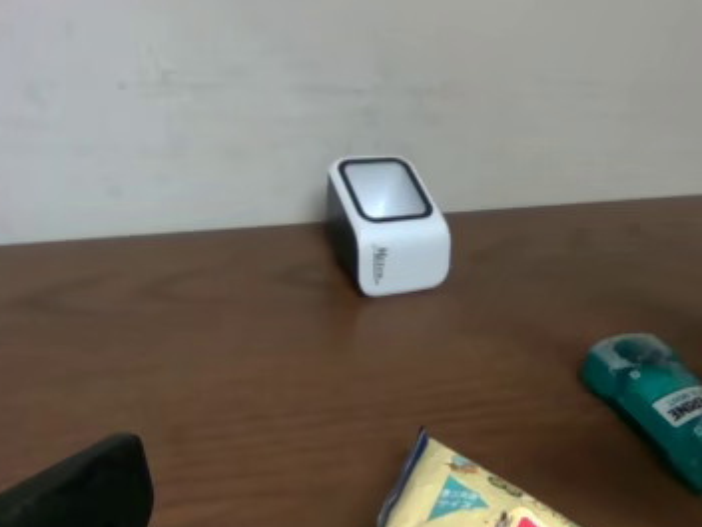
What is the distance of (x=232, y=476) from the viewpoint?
0.398m

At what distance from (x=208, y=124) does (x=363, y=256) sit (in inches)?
7.82

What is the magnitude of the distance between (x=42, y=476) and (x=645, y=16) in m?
0.791

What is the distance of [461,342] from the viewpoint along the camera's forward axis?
20.64 inches

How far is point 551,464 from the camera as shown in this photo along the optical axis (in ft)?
1.356

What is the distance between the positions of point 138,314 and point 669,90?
2.172 feet

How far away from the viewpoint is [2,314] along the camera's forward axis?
0.527 metres

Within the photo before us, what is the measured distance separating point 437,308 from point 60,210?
346 mm

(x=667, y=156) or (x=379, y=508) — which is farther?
(x=667, y=156)

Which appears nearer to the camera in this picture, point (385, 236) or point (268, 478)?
point (268, 478)

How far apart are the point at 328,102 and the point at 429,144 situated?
0.124m

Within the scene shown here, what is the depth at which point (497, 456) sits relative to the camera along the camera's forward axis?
417 millimetres

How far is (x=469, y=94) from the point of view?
0.684m

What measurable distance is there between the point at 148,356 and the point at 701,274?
550 millimetres

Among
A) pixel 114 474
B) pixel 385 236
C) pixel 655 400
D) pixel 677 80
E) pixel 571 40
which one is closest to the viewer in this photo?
pixel 114 474

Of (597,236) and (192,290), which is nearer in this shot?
(192,290)

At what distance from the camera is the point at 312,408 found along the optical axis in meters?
0.452

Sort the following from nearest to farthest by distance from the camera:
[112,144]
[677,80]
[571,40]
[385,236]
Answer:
[385,236] → [112,144] → [571,40] → [677,80]

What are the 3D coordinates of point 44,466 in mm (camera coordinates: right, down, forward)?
(-170, 114, 401)

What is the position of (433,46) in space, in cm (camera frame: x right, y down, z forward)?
(8.5, -22.0, 64.7)

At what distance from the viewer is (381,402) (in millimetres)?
458

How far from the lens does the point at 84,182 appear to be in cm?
61.4

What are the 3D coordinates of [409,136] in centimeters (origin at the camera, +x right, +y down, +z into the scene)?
(6.5, -13.5, 68.6)
